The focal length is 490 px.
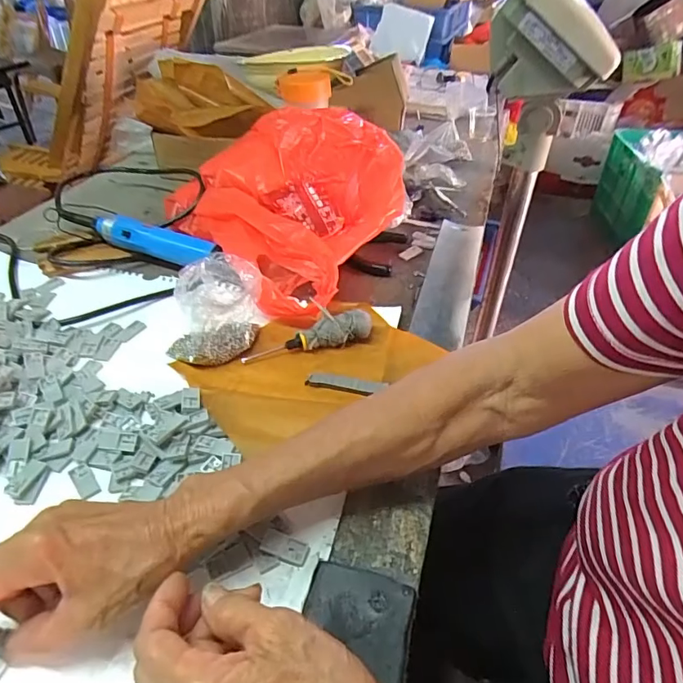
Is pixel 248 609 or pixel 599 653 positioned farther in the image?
pixel 599 653

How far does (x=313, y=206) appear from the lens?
23.54 inches

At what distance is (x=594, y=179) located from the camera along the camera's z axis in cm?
239.3

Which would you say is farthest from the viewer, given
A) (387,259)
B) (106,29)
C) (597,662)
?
(106,29)

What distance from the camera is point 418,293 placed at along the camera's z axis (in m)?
0.528

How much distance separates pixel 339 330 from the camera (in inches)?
17.76

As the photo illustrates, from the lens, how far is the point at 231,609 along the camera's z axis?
0.756ft

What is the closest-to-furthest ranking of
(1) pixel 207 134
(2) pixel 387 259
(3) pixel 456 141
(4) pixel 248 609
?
(4) pixel 248 609, (2) pixel 387 259, (1) pixel 207 134, (3) pixel 456 141

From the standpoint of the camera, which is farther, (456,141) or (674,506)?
(456,141)

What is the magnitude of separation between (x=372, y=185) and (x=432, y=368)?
0.342 metres

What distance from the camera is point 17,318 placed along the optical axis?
0.489 meters

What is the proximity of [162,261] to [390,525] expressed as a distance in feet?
1.347

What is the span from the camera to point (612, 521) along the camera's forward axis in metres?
0.282

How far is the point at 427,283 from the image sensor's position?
1.764ft

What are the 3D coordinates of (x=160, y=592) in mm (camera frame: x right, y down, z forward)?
(-89, 124, 243)

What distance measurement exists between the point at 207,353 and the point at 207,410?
0.238ft

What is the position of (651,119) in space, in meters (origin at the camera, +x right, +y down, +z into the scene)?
(1.461, -1.045, 2.327)

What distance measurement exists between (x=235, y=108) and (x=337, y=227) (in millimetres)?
367

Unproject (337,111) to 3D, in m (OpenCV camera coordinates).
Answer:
(-0.006, -0.298, 0.641)

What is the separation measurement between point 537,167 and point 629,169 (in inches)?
54.19

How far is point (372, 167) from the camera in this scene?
1.932ft

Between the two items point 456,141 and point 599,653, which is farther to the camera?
point 456,141

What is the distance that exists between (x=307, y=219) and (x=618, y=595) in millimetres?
471
